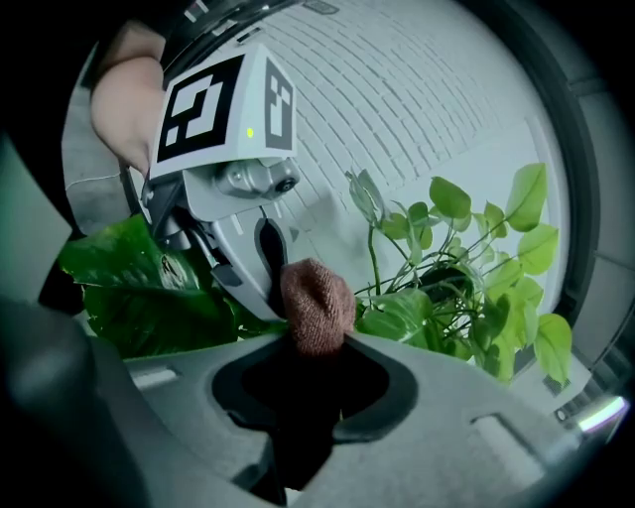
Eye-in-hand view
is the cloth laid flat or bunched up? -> bunched up
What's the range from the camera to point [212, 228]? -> 3.5 in
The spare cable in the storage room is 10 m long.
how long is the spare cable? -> 10 m
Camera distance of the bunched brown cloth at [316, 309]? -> 2.7 in
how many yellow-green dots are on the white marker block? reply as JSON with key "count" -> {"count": 1}
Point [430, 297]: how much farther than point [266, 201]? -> 5.3 in
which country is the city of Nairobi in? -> Nairobi is in Kenya.
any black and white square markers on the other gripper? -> Yes, there are black and white markers on its white block.
